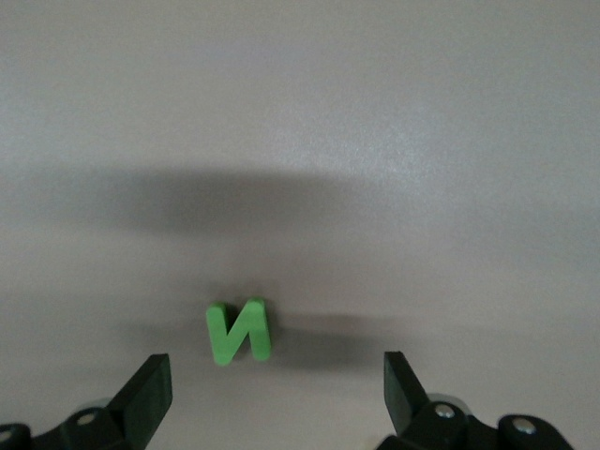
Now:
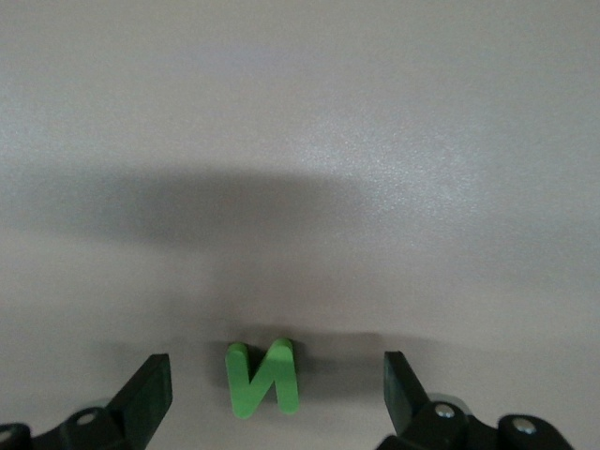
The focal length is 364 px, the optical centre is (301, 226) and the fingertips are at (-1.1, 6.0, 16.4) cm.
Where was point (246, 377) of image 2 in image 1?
[224, 329]
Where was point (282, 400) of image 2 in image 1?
[255, 348]
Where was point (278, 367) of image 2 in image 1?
[251, 320]
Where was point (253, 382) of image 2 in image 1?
[230, 333]
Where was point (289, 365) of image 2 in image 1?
[261, 318]
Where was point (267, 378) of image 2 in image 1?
[242, 329]
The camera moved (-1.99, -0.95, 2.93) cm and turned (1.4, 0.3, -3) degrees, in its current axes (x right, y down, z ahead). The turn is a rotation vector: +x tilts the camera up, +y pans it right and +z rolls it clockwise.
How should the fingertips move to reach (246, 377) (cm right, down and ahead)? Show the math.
Match in image 1: (224, 329)
Lens distortion: small
Without the rotation = (224, 329) rotated by (-1.4, -0.3, 3) degrees = (216, 335)
Disparity in y = 335 − 377 = -42 px
Pixels from centre = 335 − 226 = 109 px
Depth = (focal length × move down − pixels from centre × move ahead) ÷ disparity = (364 × (-0.95) − 109 × 2.93) ÷ (-42) = (-345.8 − 319.37) ÷ (-42) = -665.17 ÷ (-42) = 15.8 cm
Right of the camera = (x − centre x) × depth ÷ focal length = (246 − 301) × 15.8 ÷ 364 = -2.4 cm
Down from the camera = (y − centre y) × depth ÷ focal length = (377 − 226) × 15.8 ÷ 364 = 6.6 cm
Offset = (right, down, depth) − fingertips = (-2.4, 6.6, 15.8) − (-1.1, 6.0, 16.4) = (-1.3, 0.6, -0.6) cm
Between the fingers? yes
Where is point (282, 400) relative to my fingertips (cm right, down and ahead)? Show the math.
Match in image 1: (255, 348)
Lens distortion: small
Without the rotation = (255, 348) rotated by (-1.4, -0.3, 3) degrees = (246, 355)
Disparity in y = 355 − 400 = -45 px
Pixels from centre = 355 − 226 = 129 px
Depth = (focal length × move down − pixels from centre × move ahead) ÷ disparity = (364 × (-0.95) − 129 × 2.93) ÷ (-45) = (-345.8 − 377.97) ÷ (-45) = -723.77 ÷ (-45) = 16.1 cm
Right of the camera = (x − centre x) × depth ÷ focal length = (282 − 301) × 16.1 ÷ 364 = -0.8 cm
Down from the camera = (y − centre y) × depth ÷ focal length = (400 − 226) × 16.1 ÷ 364 = 7.7 cm
Offset = (right, down, depth) − fingertips = (-0.8, 7.7, 16.1) − (-1.1, 6.0, 16.4) = (0.3, 1.7, -0.3) cm
Between the fingers? maybe
